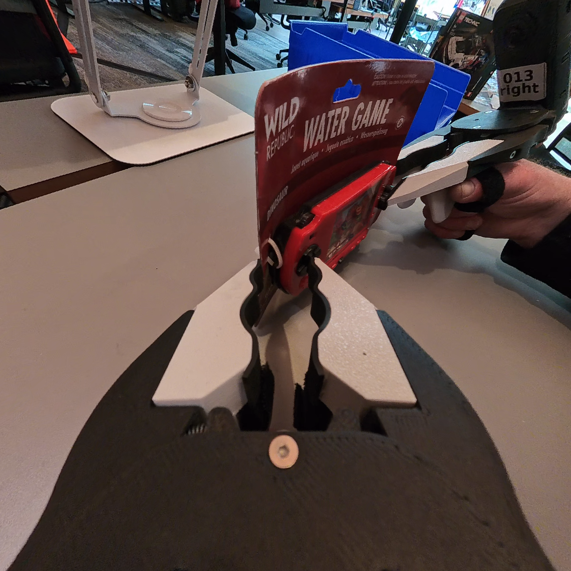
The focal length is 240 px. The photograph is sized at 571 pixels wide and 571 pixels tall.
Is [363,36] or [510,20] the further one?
[363,36]

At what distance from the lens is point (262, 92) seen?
0.269ft

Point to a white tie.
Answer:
(277, 251)

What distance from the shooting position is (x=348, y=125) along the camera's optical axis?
140mm

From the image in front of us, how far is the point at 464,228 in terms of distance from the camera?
0.268m

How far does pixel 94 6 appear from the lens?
296.2 cm

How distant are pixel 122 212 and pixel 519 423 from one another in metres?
0.380

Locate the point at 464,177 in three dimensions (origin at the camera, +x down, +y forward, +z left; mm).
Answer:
(-90, 200, -150)

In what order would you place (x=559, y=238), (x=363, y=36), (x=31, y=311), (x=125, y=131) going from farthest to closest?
(x=363, y=36)
(x=125, y=131)
(x=559, y=238)
(x=31, y=311)

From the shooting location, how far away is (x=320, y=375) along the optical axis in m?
0.069

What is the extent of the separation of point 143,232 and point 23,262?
0.269ft

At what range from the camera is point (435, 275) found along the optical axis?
0.875 feet

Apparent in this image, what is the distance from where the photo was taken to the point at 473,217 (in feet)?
0.842

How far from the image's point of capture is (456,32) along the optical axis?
4.225 ft

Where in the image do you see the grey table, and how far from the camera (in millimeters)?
(123, 247), 202 millimeters

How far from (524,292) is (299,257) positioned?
0.310 metres

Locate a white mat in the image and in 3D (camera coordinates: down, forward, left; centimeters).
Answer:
(146, 127), at (-20.0, 30.4, 17.6)

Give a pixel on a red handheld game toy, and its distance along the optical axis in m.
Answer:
(333, 228), 0.154 m

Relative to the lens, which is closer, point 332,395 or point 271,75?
point 332,395

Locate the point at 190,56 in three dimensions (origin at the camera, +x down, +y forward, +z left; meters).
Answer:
(-2.527, 2.649, 1.051)

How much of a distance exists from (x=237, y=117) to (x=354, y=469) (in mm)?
452
